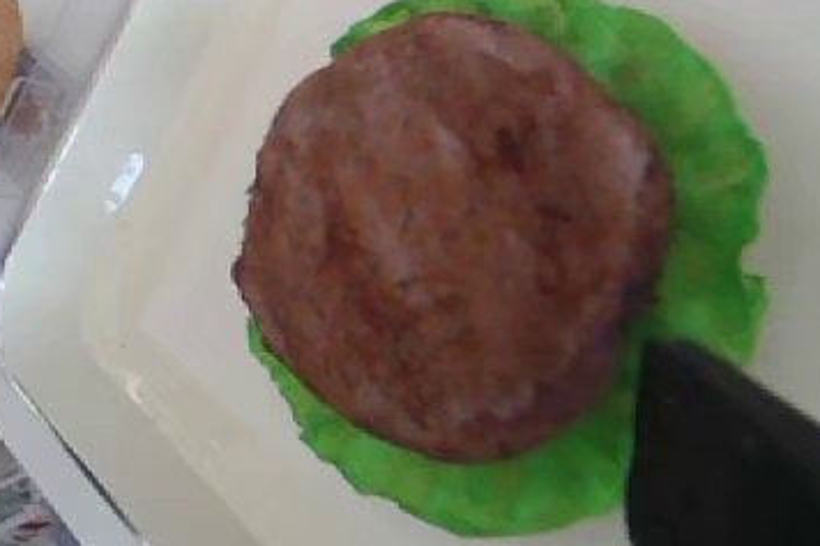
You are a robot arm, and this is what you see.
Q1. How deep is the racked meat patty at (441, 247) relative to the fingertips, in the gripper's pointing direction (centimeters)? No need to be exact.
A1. Around 9 cm

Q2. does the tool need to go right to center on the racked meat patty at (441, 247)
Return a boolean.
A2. True

